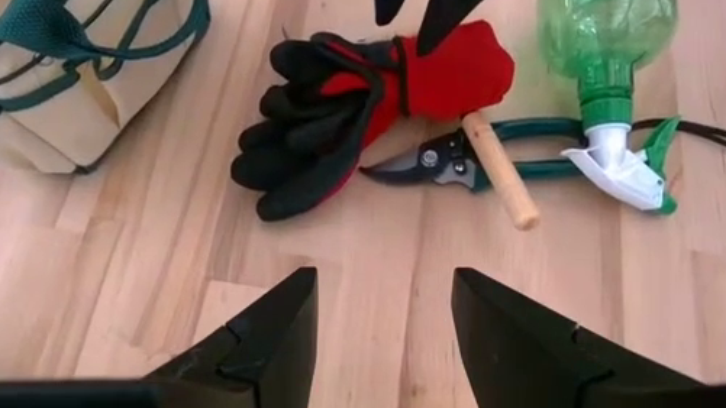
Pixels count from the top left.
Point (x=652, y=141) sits 0.33 meters from the camera.
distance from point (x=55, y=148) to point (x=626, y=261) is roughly 0.38 meters
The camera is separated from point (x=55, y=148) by 0.29 meters.
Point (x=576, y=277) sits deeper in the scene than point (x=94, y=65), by 0.06 meters.
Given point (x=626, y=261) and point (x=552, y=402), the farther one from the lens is point (x=626, y=261).
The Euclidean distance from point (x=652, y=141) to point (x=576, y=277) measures 0.11 meters.
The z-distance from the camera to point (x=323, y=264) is 0.32 meters.
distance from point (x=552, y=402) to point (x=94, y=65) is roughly 0.28 meters
